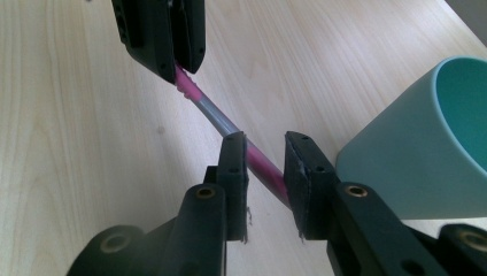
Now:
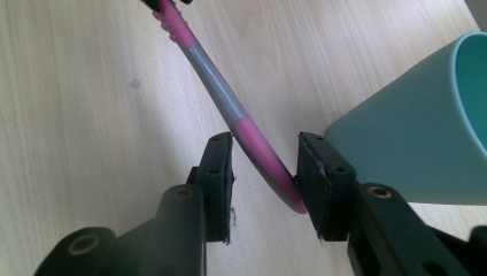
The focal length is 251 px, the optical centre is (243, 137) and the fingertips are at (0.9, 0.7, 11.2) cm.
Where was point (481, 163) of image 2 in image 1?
[476, 176]
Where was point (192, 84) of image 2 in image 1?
[209, 126]
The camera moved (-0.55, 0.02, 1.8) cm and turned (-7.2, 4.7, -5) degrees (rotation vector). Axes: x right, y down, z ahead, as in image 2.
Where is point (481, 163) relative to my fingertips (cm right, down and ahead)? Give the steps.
In image 1: (476, 176)
Lens distortion: small
With the camera's turn undone = (476, 176) rotated by (7.2, -4.7, 5) degrees = (435, 160)
Disparity in x = 435 - 481 = -46 px
Pixels from centre = 435 - 243 = 192 px
Depth = (focal length * move right - pixels from centre * move ahead) / disparity = (251 * (-0.55) - 192 * 1.8) / (-46) = (-138.05 - 345.6) / (-46) = -483.65 / (-46) = 10.5 cm
Right of the camera = (x - centre x) * depth / focal length = (481 - 243) * 10.5 / 251 = 10.0 cm
Down from the camera = (y - centre y) * depth / focal length = (163 - 137) * 10.5 / 251 = 1.1 cm
Offset = (right, down, depth) - fingertips = (10.0, 1.1, 10.5) - (0.9, 0.7, 11.2) = (9.1, 0.4, -0.7) cm
Between the fingers? no
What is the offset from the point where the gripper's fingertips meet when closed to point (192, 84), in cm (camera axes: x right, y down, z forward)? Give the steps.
In image 1: (209, 126)
Lens distortion: small
With the camera's turn undone = (209, 126) rotated by (7.2, -4.7, 5) degrees = (190, 90)
Disparity in y = 90 - 84 = 6 px, too small to triangulate
Estimated depth ≈ 17.7 cm
Right of the camera = (x - centre x) * depth / focal length = (192 - 243) * 17.7 / 251 = -3.6 cm
Down from the camera = (y - centre y) * depth / focal length = (84 - 137) * 17.7 / 251 = -3.7 cm
Offset = (right, down, depth) - fingertips = (-3.6, -3.7, 17.7) - (0.9, 0.7, 11.2) = (-4.5, -4.4, 6.5) cm
Between the fingers? no
